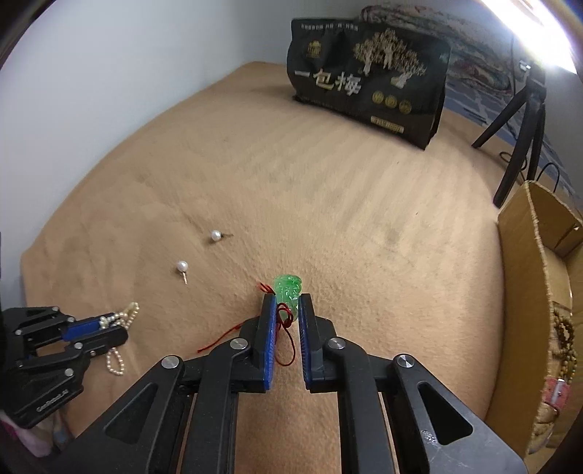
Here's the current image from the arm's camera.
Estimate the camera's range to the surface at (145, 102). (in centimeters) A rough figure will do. ~34cm
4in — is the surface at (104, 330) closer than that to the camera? no
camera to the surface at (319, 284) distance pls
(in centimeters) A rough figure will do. ~15cm
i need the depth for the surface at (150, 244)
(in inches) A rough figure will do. ~7in
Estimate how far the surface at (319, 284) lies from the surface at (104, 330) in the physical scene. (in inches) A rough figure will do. ~7in
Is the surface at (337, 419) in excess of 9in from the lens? no
